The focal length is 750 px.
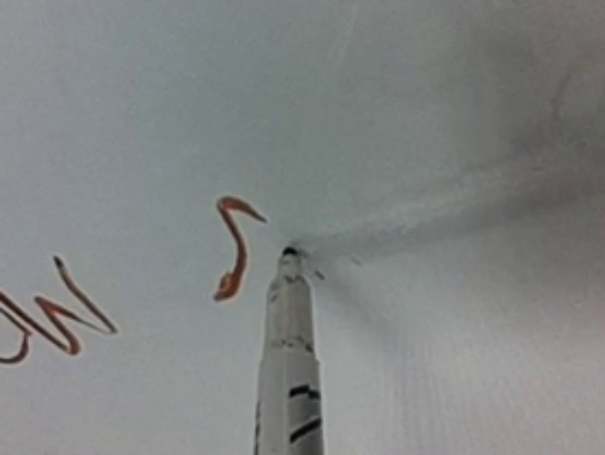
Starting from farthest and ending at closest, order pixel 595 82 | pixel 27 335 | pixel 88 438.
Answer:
1. pixel 88 438
2. pixel 27 335
3. pixel 595 82

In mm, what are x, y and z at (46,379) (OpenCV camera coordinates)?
(-70, 43, 198)

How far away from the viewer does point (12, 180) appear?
0.146 metres

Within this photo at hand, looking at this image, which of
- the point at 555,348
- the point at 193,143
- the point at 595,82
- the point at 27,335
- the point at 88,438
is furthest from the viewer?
the point at 88,438

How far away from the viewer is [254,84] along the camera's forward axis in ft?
0.403

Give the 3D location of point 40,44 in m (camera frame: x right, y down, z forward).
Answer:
(-0.045, -0.031, 0.122)

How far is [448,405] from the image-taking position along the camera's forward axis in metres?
0.179

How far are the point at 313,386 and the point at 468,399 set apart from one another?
68 mm

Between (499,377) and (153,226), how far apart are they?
85 millimetres

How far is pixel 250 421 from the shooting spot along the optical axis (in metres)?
0.196

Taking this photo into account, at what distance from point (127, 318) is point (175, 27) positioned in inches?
3.14

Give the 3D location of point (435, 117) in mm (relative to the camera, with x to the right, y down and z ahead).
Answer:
(22, -18, 123)

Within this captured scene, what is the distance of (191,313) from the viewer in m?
0.168

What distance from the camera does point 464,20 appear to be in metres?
0.110

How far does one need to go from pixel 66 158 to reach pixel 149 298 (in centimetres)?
4.0

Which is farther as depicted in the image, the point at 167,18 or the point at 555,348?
the point at 555,348

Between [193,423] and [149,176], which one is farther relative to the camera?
[193,423]

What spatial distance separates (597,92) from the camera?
115 millimetres

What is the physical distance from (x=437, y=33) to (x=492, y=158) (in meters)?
0.026

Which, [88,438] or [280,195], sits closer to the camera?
[280,195]

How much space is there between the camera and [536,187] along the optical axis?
5.11 inches

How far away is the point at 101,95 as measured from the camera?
12.8 cm
